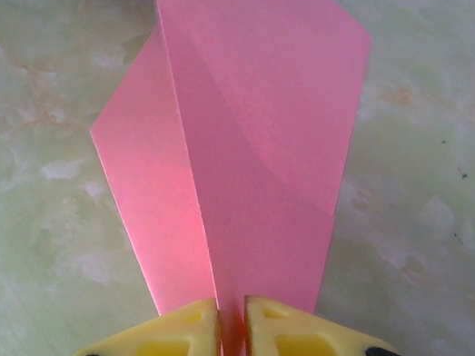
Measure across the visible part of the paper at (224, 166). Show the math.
Physical span ≈ 9.7 cm
Edges: (94, 139), (338, 190)
Span in pixels = sqrt((338 - 94)^2 + (190 - 139)^2) = 249 px
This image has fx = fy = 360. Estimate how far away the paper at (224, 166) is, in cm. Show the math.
Depth = focal length * physical span / span in pixels = 360 * 9.7 / 249 = 14.0 cm
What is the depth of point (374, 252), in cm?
12.9
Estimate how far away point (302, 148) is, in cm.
14.3
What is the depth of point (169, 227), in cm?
12.3
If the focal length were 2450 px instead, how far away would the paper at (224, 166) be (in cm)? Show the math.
Depth = focal length * physical span / span in pixels = 2450 * 9.7 / 249 = 95.4 cm
